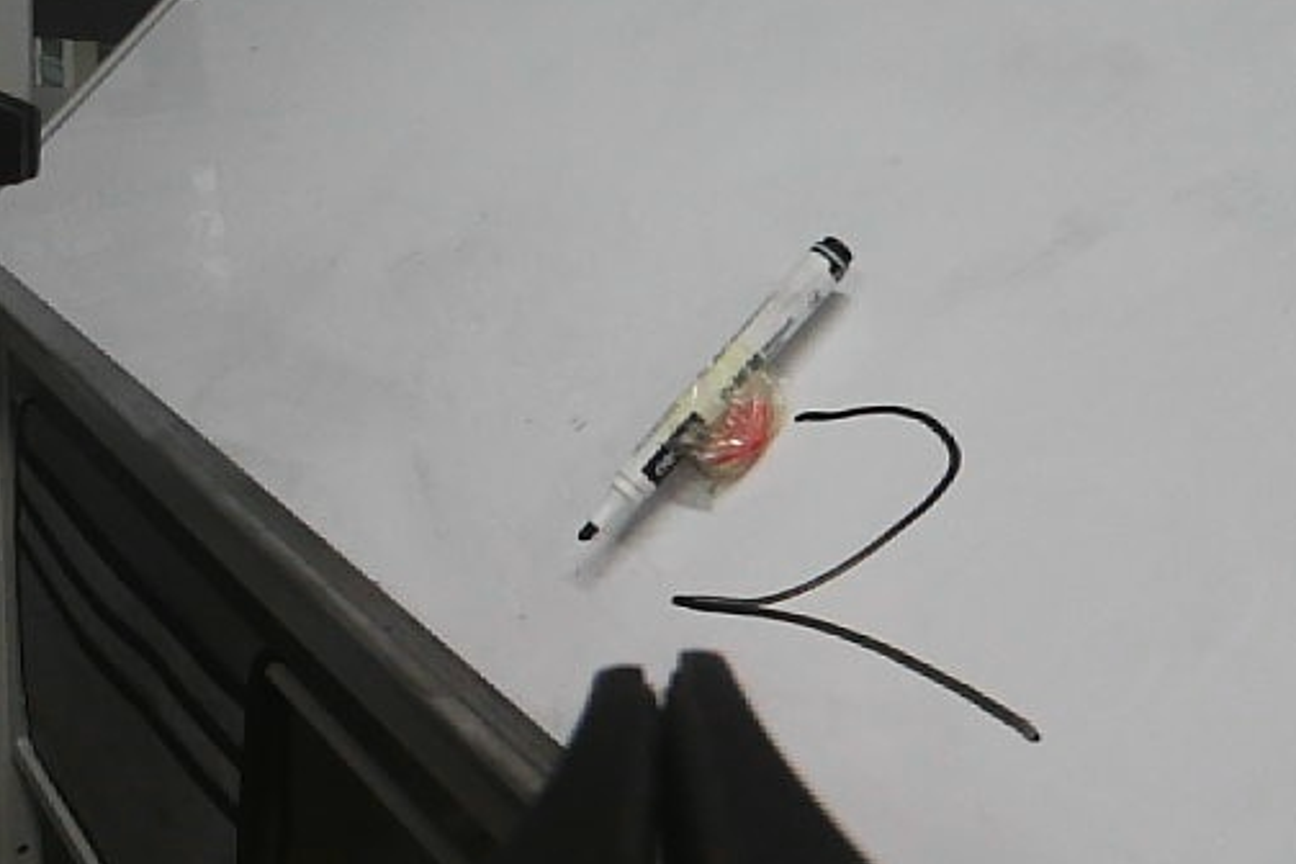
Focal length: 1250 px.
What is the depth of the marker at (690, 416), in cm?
44.2
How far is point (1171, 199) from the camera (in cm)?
41.4
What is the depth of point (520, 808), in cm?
40.5
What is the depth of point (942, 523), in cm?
38.9
